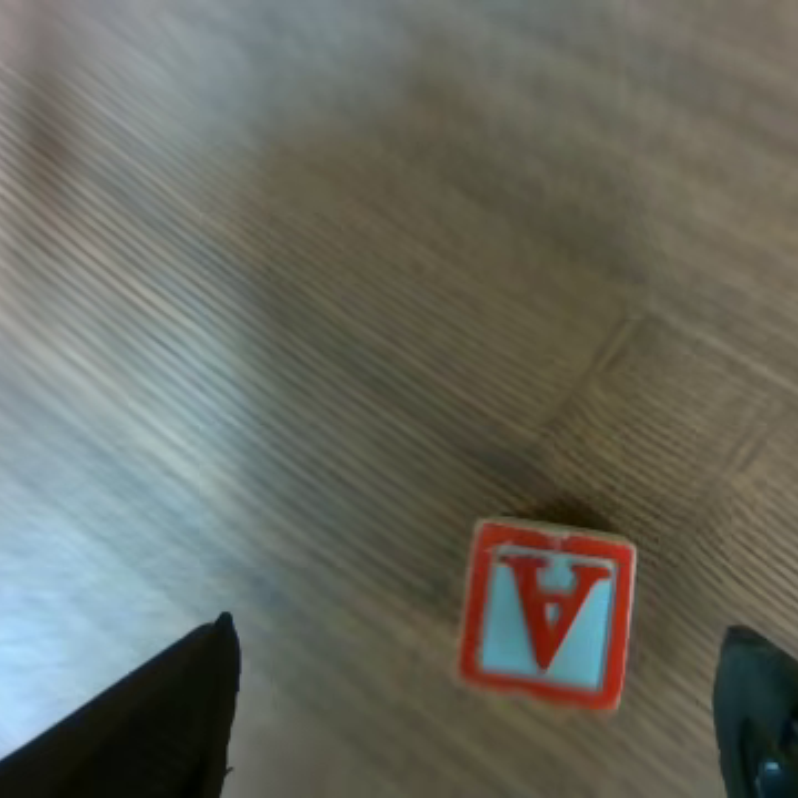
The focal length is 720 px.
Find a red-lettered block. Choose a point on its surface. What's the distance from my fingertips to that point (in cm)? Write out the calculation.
Where the fingertips would meet: pixel (474, 661), depth ≈ 9.5 cm
Red-lettered block: pixel (550, 573), depth ≈ 12.9 cm
Ahead = object depth - fingertip depth = 12.9 - 9.5 = 3.4 cm
Right of the fingertips ≈ 1.4 cm
Down from the fingertips ≈ -0.3 cm
Total distance = √(ahead² + right² + down²) = √(3.4² + 1.4² + (-0.3)²) = 3.7 cm
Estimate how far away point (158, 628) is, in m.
0.168
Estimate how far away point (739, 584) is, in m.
0.153
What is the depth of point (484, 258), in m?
0.171
